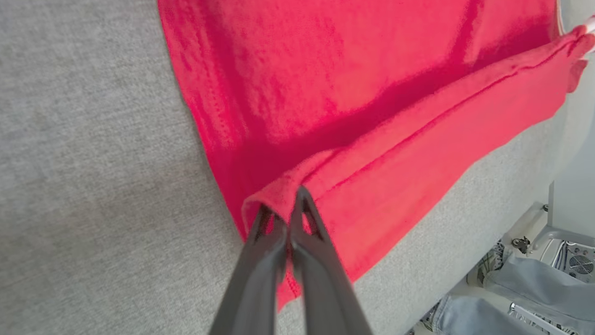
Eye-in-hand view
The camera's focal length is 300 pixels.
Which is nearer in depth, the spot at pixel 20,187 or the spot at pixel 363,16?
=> the spot at pixel 20,187
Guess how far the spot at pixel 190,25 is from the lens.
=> 12 cm
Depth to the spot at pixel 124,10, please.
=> 12 cm
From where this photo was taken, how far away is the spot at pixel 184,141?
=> 13 cm
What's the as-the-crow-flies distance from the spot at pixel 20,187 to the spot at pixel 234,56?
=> 9 cm
